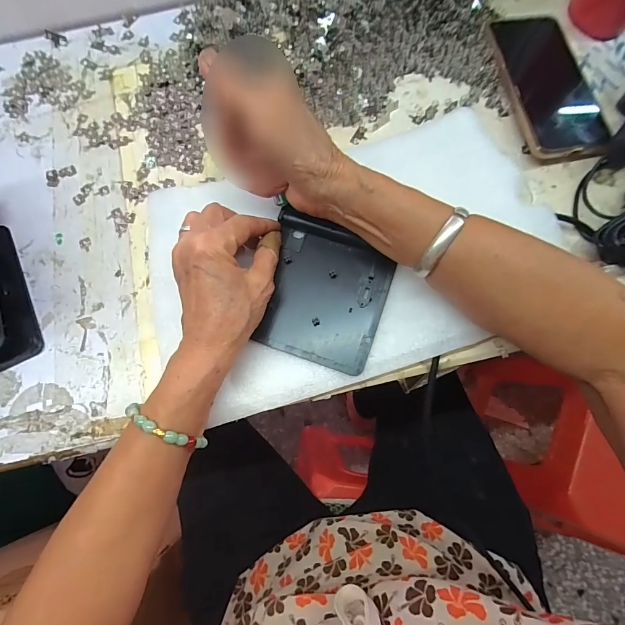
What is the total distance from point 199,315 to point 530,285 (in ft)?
0.717

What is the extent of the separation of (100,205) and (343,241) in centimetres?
23.2

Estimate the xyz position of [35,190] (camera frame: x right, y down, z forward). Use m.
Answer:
(-0.267, -0.117, 0.345)

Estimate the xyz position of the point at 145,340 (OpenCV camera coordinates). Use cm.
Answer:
(-14.1, 2.4, 30.3)

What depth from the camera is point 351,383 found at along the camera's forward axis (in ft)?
0.928

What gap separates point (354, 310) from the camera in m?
0.293

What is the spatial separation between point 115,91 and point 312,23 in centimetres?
21.3

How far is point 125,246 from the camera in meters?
0.327

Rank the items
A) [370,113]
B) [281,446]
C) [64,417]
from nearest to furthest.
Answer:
[64,417] → [370,113] → [281,446]

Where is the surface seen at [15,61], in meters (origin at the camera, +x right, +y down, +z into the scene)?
(-0.318, -0.269, 0.384)

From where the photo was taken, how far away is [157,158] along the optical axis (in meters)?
0.347

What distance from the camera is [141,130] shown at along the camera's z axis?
1.164 feet

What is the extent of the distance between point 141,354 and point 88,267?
10.0 centimetres

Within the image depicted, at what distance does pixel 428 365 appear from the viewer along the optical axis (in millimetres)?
290

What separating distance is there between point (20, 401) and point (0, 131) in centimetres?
27.4

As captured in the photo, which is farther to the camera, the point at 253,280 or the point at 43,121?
the point at 43,121

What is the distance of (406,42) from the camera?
360 mm

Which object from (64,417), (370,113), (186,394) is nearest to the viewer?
(186,394)

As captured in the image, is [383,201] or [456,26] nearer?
[383,201]

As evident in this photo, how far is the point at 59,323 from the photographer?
31.1 centimetres

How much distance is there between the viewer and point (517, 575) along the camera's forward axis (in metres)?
0.352

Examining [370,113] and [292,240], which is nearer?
[292,240]

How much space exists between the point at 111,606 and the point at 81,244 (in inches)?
11.03
